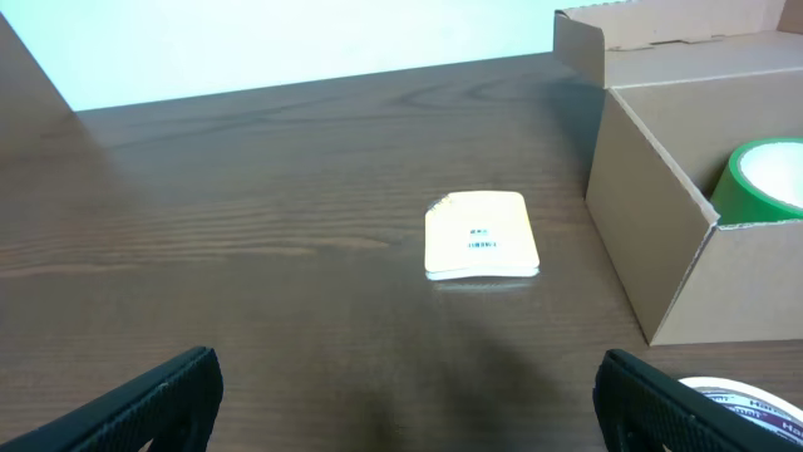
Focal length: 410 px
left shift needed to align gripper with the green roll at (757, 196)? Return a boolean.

false

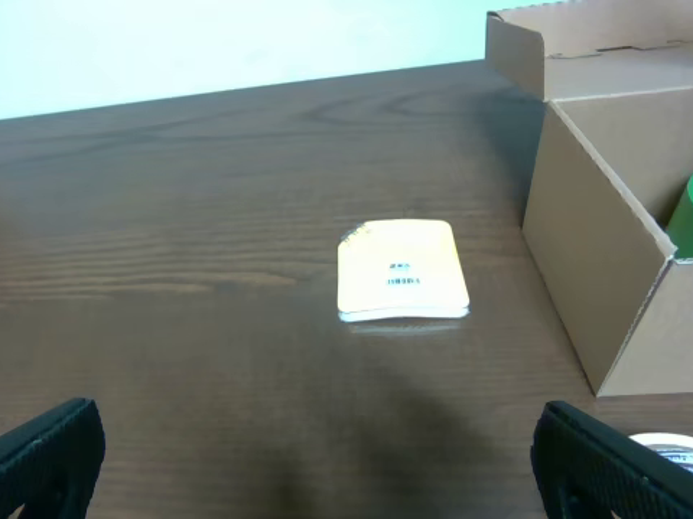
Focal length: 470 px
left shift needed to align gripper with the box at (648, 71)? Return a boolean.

false

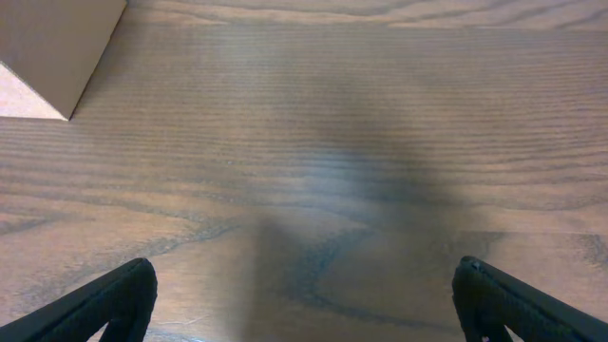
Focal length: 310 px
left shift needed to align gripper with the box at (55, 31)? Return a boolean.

true

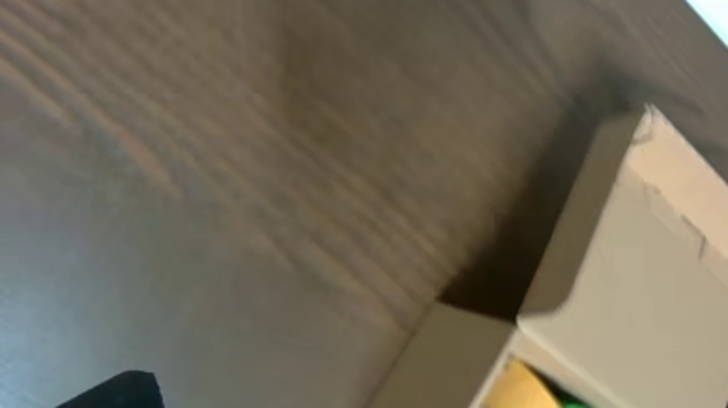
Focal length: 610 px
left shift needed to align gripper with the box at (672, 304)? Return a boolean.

false

